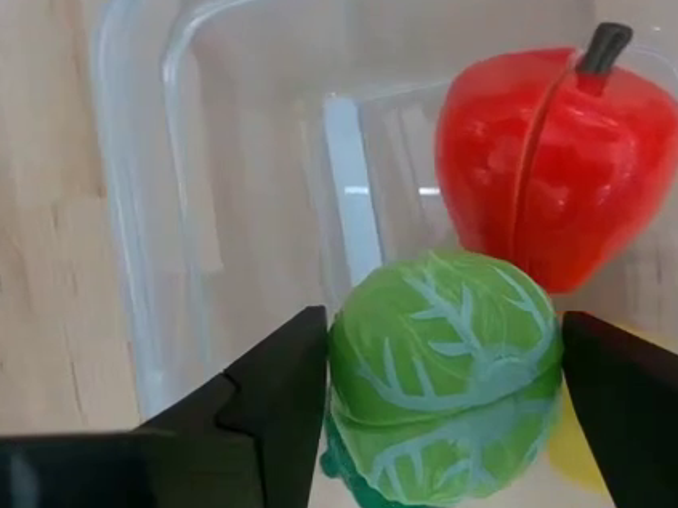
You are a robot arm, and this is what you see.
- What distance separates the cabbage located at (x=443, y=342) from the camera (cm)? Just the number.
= 8.8
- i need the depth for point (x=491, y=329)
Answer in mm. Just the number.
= 89
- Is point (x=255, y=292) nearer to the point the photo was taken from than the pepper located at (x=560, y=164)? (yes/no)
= No.
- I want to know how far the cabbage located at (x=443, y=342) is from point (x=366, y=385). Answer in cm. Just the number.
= 1.5
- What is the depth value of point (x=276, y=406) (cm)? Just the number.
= 6.9
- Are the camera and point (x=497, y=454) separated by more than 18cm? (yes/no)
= No.
